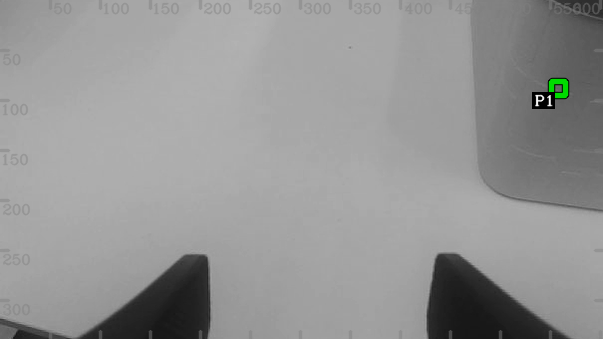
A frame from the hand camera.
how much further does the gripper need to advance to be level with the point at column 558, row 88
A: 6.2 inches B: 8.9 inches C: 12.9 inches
B: 8.9 inches
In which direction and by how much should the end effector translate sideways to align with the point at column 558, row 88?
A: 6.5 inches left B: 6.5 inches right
B: 6.5 inches right
